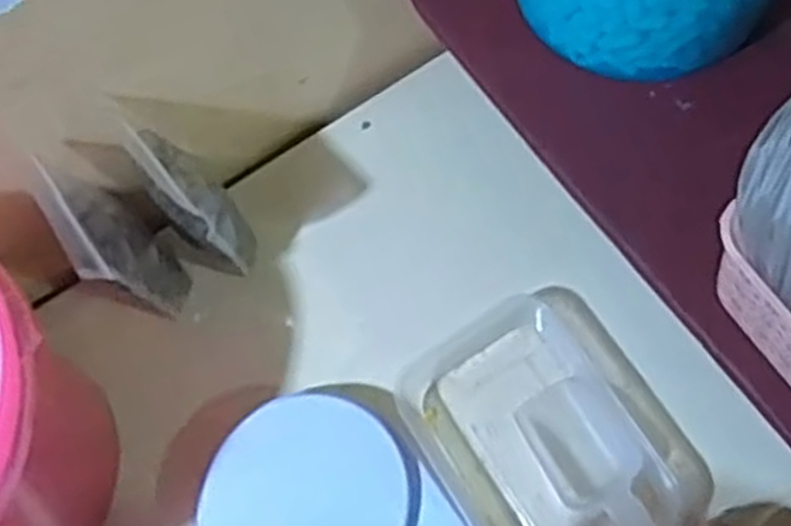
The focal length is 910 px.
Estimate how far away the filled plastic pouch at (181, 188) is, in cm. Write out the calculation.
Edge pixels: (122, 123), (250, 270)
Actual size ≈ 12.9 cm
Size in the image = √((250 - 122)² + (270 - 123)²) = 195 px
Depth = focal length × actual size / size in the image = 910 × 12.9 / 195 = 60.2 cm
